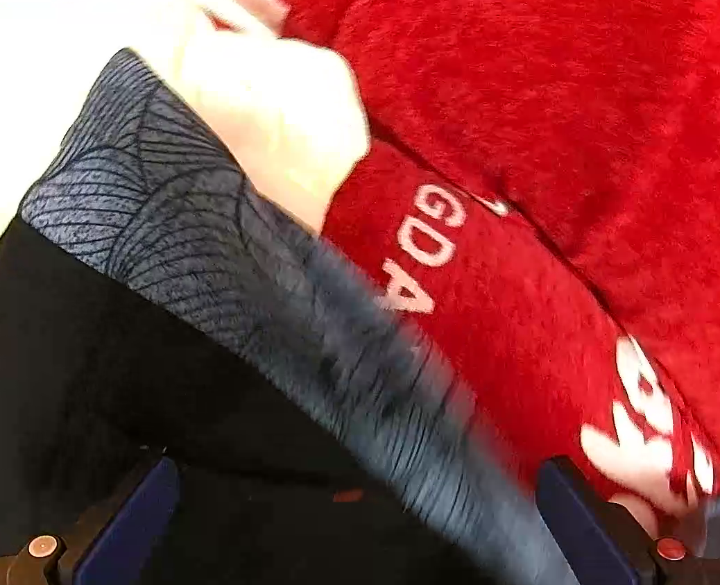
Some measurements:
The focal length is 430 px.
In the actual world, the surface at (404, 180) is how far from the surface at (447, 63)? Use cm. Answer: 7.6 centimetres
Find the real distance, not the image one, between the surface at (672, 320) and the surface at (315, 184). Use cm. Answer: 26.9 centimetres
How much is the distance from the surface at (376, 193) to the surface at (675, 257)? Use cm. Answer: 19.3 centimetres
